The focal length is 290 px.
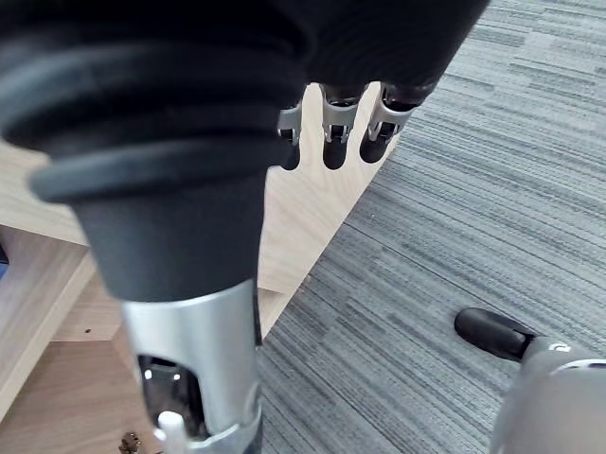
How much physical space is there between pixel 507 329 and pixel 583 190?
304 mm

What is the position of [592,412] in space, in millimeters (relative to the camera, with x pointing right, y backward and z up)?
(185, -168, -108)

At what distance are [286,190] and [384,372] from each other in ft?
1.36

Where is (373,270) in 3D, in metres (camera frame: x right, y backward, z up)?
(0.177, -0.634, -0.072)

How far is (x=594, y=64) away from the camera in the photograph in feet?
1.84

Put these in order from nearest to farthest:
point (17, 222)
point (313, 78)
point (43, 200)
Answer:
point (43, 200) < point (313, 78) < point (17, 222)

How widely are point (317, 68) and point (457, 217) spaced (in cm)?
62.6

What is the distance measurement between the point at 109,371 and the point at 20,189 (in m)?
0.59

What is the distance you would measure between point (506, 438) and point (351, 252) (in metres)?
0.48

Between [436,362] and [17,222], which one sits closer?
[17,222]

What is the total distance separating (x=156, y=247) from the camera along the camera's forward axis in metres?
0.05

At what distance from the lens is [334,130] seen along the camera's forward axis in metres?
0.16

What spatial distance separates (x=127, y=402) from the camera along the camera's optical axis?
59.9cm

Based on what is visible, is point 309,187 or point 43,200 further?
point 309,187

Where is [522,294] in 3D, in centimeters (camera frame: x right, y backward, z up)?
(41.7, -51.7, -10.4)

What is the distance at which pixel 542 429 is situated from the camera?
179mm

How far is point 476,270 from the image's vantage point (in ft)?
1.82

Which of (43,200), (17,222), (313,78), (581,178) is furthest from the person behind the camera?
(581,178)

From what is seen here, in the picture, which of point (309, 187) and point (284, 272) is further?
point (284, 272)

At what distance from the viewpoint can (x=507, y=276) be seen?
1.750ft

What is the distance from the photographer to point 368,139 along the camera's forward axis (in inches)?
6.86

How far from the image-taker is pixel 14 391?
0.29m

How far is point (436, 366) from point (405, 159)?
45.1 cm
